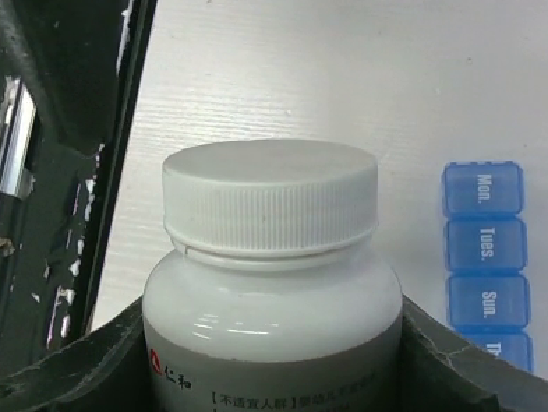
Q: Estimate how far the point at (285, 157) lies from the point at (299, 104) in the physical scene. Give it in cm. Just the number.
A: 22.7
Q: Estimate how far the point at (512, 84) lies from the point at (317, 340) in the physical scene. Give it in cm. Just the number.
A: 27.1
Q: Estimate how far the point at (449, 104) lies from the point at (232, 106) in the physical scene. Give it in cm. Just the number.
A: 12.5
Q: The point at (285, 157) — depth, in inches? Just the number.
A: 3.9
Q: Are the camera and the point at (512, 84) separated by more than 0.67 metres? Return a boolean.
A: False
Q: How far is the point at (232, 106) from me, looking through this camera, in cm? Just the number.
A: 32.4
